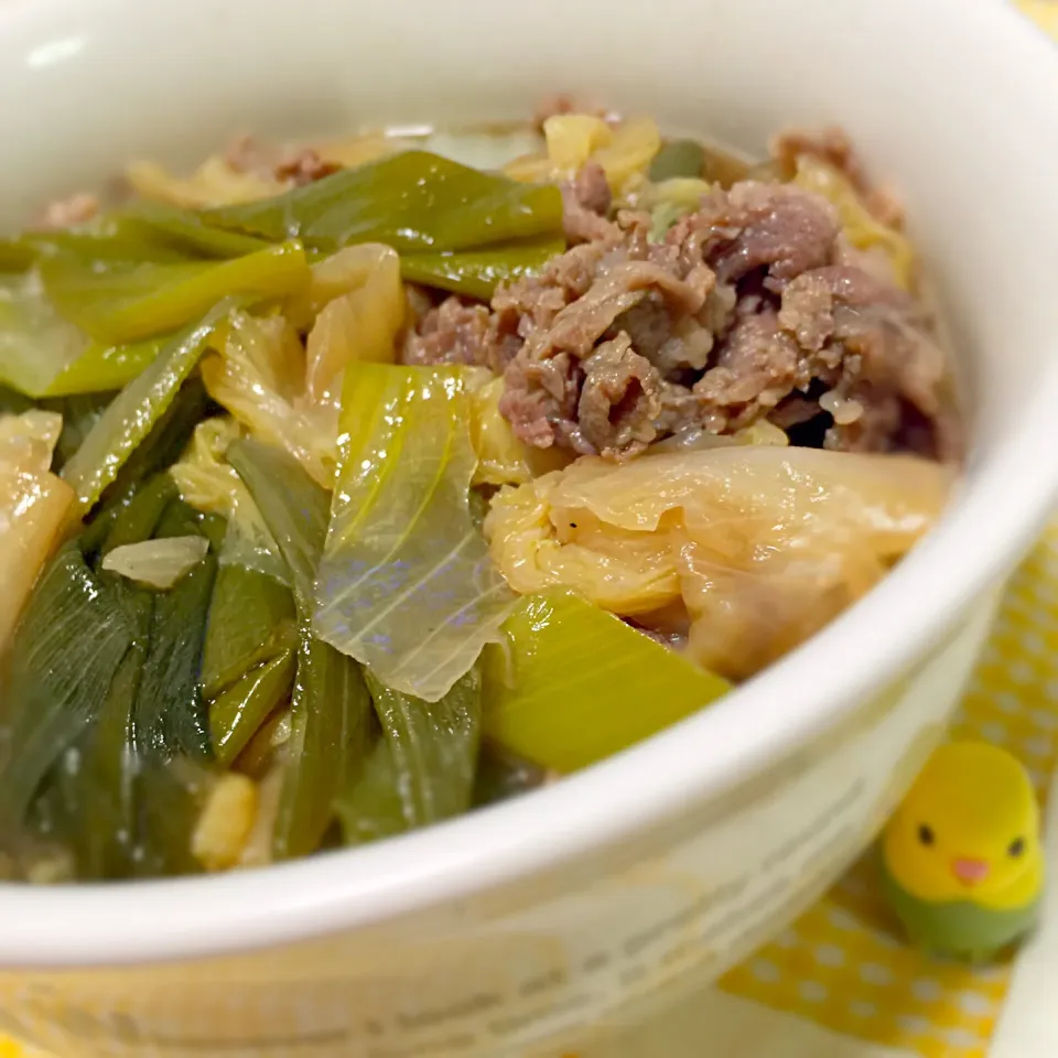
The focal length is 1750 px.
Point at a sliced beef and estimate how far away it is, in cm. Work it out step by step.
Position in the image: (704, 331)
Opposite edges: (422, 317), (938, 348)
Span in pixels = √((938 - 422)² + (348 - 317)²) = 517 px
Real span ≈ 6.3 cm
Distance from the camera = focal length · real span / span in pixels = 1750 · 6.3 / 517 = 21.3 cm
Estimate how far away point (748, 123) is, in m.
0.270
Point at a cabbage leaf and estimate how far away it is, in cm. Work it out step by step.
Position in the image: (408, 532)
Opposite edges: (398, 367), (421, 698)
Span in pixels = √((421 - 398)² + (698 - 367)²) = 332 px
Real span ≈ 3.9 cm
Distance from the camera = focal length · real span / span in pixels = 1750 · 3.9 / 332 = 20.6 cm
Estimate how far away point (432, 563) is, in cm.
20.4
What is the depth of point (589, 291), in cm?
21.6
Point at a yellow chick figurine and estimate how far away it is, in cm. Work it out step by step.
Position in the image: (965, 854)
Opposite edges: (959, 958), (974, 742)
Span in pixels = √((974 - 959)² + (958 - 742)²) = 217 px
Real span ≈ 2.7 cm
Distance from the camera = focal length · real span / span in pixels = 1750 · 2.7 / 217 = 21.8 cm
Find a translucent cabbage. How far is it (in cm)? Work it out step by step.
Position in the image: (720, 538)
Opposite edges: (492, 548), (935, 518)
Span in pixels = √((935 - 492)² + (548 - 518)²) = 444 px
Real span ≈ 5.0 cm
Distance from the camera = focal length · real span / span in pixels = 1750 · 5.0 / 444 = 19.7 cm
